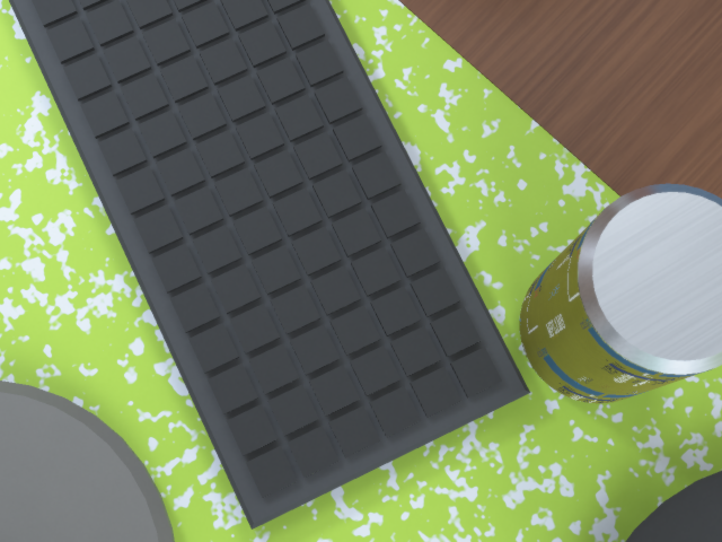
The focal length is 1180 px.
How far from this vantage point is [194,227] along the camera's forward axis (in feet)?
1.650

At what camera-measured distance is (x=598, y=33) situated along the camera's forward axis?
545mm

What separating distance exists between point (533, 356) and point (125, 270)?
0.180 m

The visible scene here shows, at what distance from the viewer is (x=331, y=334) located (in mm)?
500

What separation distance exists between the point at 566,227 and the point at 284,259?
0.418 feet

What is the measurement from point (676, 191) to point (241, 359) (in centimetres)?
19.3

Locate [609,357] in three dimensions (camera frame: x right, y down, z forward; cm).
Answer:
(8.6, 3.0, 40.8)

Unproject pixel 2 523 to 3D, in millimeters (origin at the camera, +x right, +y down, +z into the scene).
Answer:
(-145, 102, 475)

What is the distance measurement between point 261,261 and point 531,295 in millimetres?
115

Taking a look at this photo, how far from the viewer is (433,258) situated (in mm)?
505

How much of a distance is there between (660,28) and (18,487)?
1.145 ft

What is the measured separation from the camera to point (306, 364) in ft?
1.620

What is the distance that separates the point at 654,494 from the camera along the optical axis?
0.506 metres

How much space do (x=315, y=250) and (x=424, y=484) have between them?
11.0cm

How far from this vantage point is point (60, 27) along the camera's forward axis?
0.518 m

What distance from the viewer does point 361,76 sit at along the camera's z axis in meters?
0.523

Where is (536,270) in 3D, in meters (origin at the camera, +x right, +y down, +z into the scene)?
(0.077, 0.000, 0.523)

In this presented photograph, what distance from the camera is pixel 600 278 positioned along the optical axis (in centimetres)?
39.8
